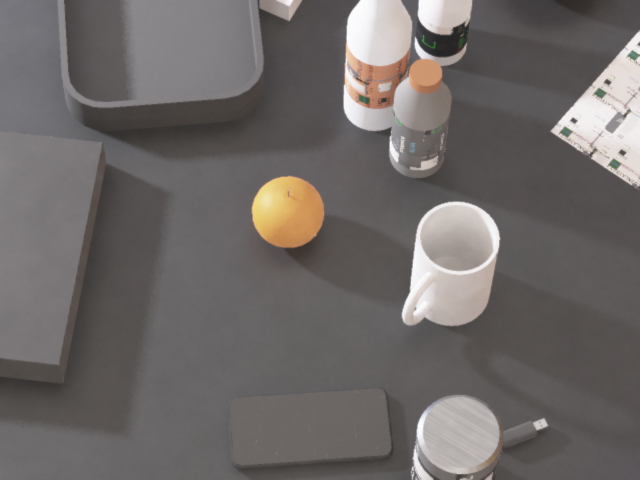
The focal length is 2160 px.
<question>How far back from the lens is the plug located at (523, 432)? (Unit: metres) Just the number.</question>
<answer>1.95</answer>
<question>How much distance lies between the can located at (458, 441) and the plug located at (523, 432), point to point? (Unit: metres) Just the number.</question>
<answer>0.13</answer>
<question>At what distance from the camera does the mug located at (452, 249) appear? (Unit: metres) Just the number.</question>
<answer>2.03</answer>
